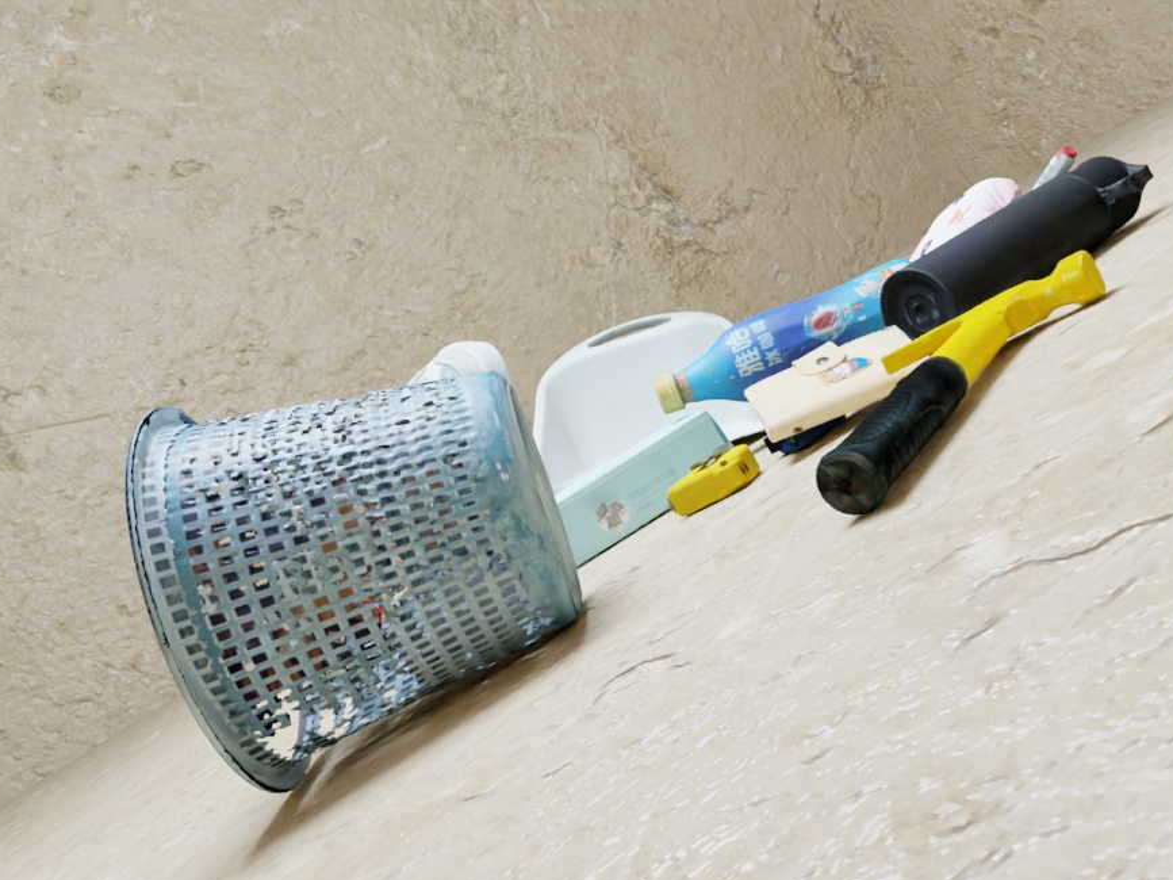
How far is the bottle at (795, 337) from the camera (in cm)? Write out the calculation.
Edges: (656, 395), (906, 263)
Actual span across the line of sight ≈ 21.9 cm
Span in the image = sqrt((906 - 656)^2 + (395 - 263)^2) = 283 px
Focal length ≈ 1240 px
Distance from the camera = focal length * actual span / span in the image = 1240 * 21.9 / 283 = 96.0 cm
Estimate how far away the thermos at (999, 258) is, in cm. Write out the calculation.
Edges: (882, 318), (1150, 169)
Actual span across the line of sight ≈ 22.3 cm
Span in the image = sqrt((1150 - 882)^2 + (318 - 169)^2) = 307 px
Distance from the camera = focal length * actual span / span in the image = 1240 * 22.3 / 307 = 90.1 cm
